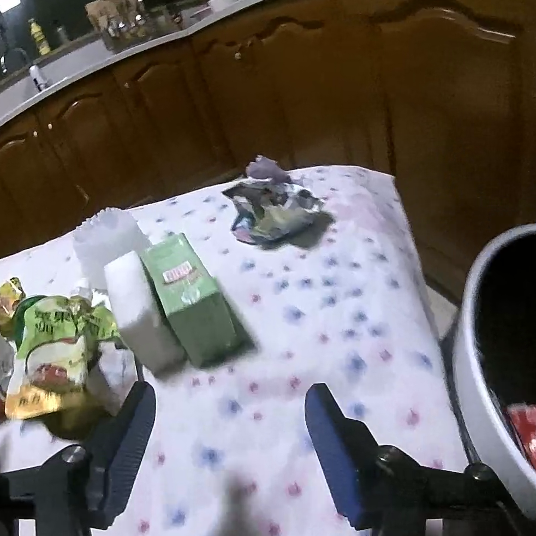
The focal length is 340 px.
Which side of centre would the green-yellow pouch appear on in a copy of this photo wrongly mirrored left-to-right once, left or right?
Right
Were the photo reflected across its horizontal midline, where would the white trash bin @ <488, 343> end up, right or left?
Right
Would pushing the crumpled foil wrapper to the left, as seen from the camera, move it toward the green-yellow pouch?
Yes
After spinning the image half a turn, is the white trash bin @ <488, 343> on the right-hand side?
No
